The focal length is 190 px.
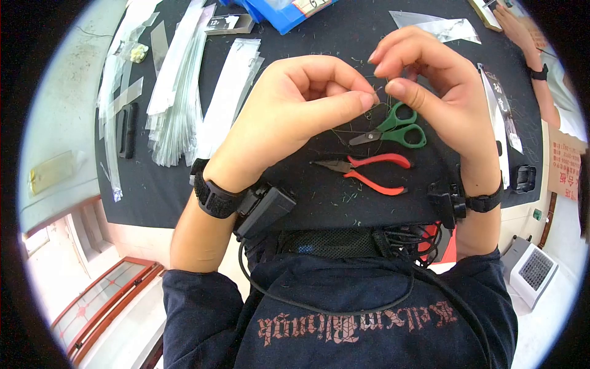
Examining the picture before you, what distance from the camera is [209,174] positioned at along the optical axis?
146mm

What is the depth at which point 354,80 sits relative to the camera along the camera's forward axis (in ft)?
0.387

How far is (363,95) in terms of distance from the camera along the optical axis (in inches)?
4.58

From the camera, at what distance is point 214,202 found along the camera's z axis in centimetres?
15.6

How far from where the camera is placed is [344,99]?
10.8 cm

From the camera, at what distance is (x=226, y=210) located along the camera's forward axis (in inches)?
6.64

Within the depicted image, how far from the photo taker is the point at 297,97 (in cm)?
12.2

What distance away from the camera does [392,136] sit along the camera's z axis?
200 mm

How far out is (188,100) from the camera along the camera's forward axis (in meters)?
0.199
